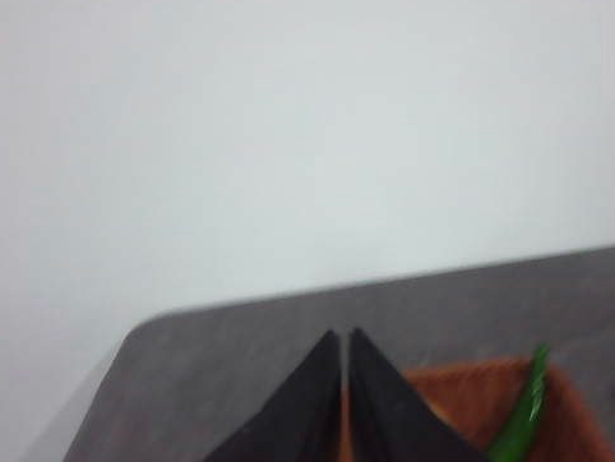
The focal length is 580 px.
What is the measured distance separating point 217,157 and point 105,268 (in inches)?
8.46

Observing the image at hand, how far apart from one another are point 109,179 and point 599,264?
25.63 inches

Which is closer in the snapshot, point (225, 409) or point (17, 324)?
point (225, 409)

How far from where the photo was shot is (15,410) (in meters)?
0.862

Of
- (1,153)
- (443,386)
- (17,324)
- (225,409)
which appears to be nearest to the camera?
(443,386)

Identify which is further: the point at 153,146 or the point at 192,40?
the point at 153,146

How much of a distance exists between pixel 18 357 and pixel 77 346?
0.257 feet

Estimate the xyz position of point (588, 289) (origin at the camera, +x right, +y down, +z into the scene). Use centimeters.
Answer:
(35.5, 7.4, 71.7)

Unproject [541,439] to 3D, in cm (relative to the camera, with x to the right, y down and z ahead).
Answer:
(19.6, 17.4, 48.2)

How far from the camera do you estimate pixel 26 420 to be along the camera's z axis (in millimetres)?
870

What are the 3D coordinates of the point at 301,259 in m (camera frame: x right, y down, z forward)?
(-0.008, 0.039, 0.798)

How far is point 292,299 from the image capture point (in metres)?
0.816

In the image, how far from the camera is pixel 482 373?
51.1cm

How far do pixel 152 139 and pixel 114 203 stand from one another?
99mm

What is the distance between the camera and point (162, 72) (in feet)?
2.275

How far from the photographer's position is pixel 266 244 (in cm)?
78.5

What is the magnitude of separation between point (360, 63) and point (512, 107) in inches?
8.02

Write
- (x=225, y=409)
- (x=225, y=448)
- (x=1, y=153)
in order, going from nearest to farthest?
(x=225, y=448) < (x=225, y=409) < (x=1, y=153)

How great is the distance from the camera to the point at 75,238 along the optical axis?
769 millimetres

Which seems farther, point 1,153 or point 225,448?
point 1,153

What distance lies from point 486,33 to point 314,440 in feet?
2.260

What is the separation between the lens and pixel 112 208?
2.480ft

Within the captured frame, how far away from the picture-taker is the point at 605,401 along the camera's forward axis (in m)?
0.539
